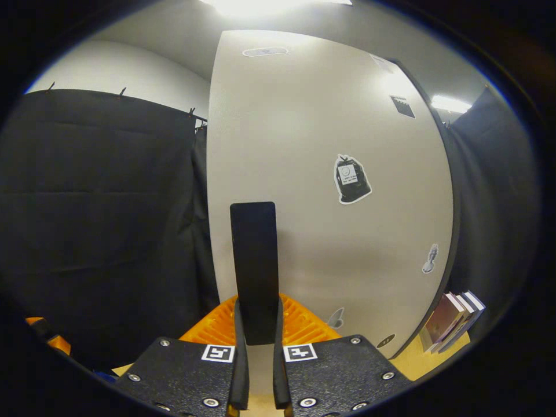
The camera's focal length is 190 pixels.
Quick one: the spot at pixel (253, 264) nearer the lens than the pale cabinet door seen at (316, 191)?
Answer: yes
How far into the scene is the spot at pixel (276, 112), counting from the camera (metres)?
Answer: approximately 0.177 m
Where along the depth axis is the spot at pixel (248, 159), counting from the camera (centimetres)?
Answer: approximately 17.7 cm
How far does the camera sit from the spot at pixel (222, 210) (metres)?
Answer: approximately 0.172 m
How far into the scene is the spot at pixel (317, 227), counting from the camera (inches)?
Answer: approximately 6.7 in
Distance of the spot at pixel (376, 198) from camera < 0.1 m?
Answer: no
